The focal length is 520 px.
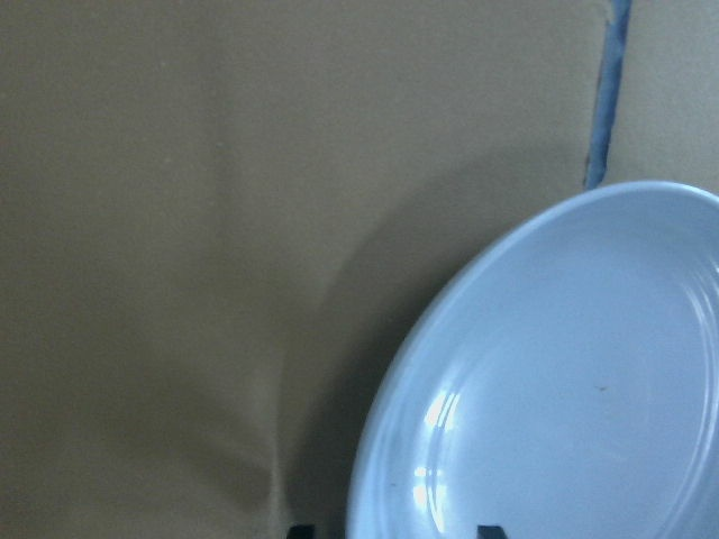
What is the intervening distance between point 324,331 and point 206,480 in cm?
5.5

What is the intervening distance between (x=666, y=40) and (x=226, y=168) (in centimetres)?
16.8

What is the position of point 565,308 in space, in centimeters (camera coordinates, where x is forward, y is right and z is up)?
(18.9, 7.4, -1.3)

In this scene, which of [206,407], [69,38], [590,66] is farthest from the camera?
[590,66]

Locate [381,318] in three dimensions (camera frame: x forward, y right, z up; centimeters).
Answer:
(16.5, 0.7, -1.4)

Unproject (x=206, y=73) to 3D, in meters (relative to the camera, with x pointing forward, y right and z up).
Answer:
(0.135, -0.040, 0.052)

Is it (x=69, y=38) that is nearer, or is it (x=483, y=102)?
(x=69, y=38)

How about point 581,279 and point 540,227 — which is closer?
point 540,227

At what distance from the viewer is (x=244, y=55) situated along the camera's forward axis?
5.44 inches

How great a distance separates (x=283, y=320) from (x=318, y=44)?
0.258 feet

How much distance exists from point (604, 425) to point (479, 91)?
0.14 meters

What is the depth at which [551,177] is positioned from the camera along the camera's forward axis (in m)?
0.18

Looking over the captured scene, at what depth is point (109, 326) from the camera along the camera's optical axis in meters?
0.14

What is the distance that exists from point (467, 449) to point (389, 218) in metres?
0.09

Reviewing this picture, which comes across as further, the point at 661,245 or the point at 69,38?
the point at 661,245

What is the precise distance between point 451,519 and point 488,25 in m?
0.17

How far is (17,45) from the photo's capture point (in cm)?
11.9

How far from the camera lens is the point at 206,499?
6.04 inches

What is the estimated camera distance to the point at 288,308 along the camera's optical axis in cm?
15.4

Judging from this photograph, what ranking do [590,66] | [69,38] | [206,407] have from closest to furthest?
1. [69,38]
2. [206,407]
3. [590,66]

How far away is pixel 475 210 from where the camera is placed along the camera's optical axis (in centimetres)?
17.2

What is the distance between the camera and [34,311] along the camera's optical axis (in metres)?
0.13

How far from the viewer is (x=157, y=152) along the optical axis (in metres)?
0.13
